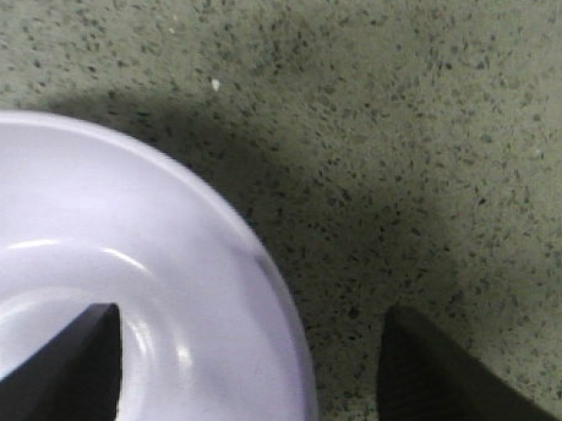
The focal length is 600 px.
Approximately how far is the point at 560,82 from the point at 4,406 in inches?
7.81

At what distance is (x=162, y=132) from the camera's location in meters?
0.188

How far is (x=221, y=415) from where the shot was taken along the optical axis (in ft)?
0.530

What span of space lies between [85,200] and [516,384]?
14.5 centimetres

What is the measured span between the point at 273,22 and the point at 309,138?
4.0cm

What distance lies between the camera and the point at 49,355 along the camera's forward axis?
92 millimetres

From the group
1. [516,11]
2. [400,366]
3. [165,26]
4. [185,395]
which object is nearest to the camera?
[400,366]

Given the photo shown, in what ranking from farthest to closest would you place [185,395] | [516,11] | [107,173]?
1. [516,11]
2. [185,395]
3. [107,173]

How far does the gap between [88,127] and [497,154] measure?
13.6 centimetres

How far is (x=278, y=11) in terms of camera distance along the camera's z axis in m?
0.199

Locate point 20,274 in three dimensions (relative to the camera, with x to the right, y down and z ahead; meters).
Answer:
(-0.072, 0.018, 0.166)

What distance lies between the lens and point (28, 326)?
0.170 metres

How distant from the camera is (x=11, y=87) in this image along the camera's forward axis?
7.15 inches

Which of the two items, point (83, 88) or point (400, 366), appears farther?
point (83, 88)

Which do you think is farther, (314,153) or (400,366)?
(314,153)

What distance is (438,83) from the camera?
205 mm

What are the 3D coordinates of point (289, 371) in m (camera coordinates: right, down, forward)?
(0.002, 0.035, 0.134)

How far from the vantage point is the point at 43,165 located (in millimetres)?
143

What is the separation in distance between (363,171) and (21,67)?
111mm

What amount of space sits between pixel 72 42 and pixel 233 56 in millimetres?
50

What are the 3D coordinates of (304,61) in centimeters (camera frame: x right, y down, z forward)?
(0.8, -4.9, 19.9)

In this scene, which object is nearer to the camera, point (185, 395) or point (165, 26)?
point (185, 395)

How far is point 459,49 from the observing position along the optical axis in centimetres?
20.7
